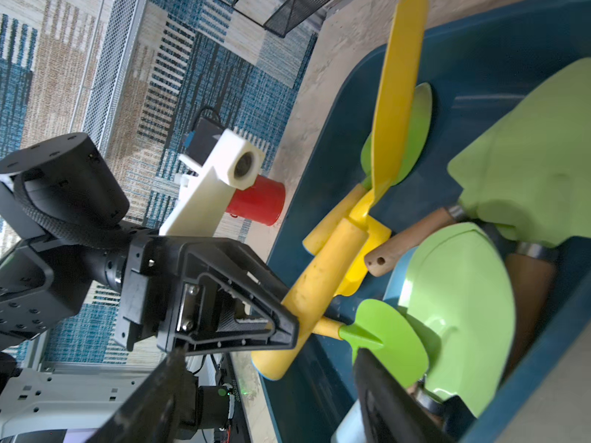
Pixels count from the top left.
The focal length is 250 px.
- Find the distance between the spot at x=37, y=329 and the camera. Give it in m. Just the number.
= 0.186
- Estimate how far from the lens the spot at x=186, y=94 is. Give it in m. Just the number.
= 0.554
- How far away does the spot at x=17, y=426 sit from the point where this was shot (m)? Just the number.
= 0.279
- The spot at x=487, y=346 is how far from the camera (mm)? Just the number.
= 161
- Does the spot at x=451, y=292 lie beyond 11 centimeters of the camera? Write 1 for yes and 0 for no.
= 1
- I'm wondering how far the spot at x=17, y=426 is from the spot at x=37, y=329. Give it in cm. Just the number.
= 22.7
